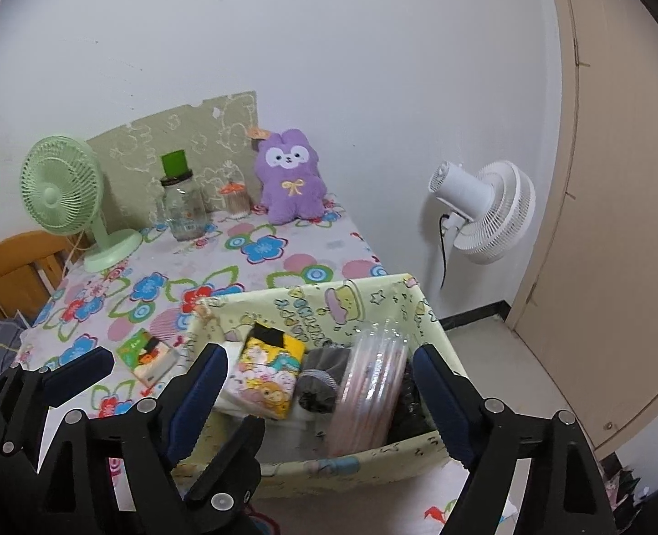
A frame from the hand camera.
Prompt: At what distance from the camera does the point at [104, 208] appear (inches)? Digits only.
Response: 22.5

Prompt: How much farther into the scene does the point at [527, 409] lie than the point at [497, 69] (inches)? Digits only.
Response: 9.9

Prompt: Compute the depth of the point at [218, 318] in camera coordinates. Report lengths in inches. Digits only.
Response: 9.2

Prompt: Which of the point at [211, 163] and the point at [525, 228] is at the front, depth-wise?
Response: point at [525, 228]

